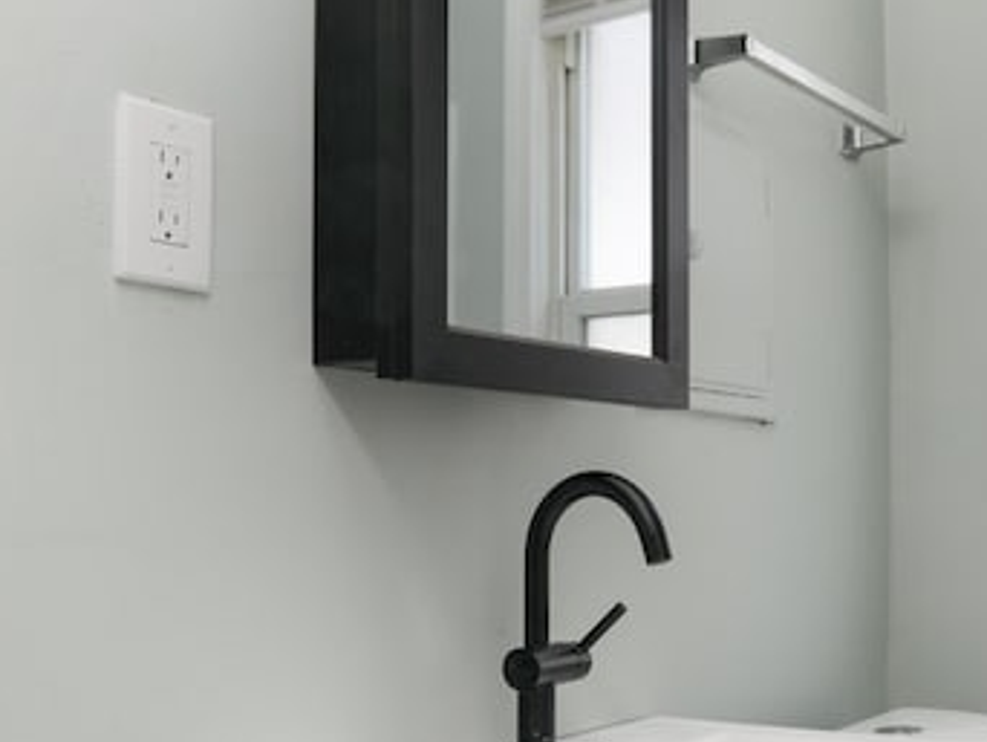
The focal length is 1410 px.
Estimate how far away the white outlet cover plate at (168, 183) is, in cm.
98.0
